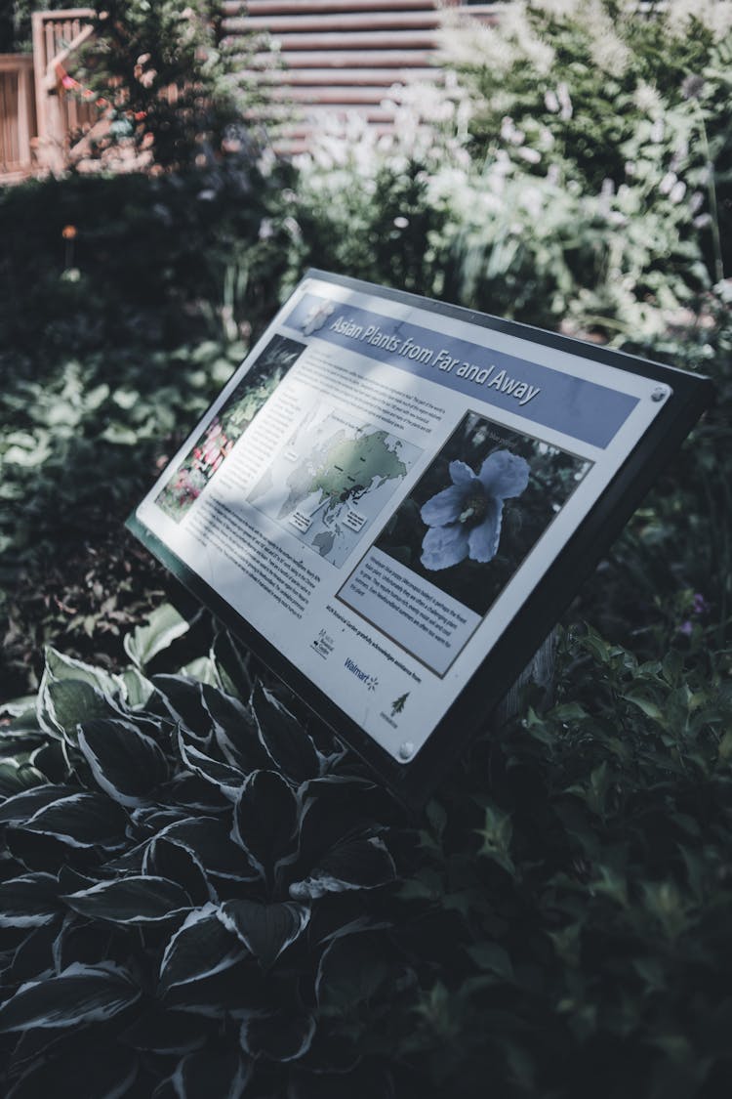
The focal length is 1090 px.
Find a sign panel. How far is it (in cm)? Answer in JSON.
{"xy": [409, 504], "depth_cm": 111.1}
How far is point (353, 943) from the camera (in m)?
1.02
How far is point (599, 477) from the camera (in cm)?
98.5
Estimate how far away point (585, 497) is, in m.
0.99
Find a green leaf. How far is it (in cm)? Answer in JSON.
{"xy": [131, 900], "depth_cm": 104.2}
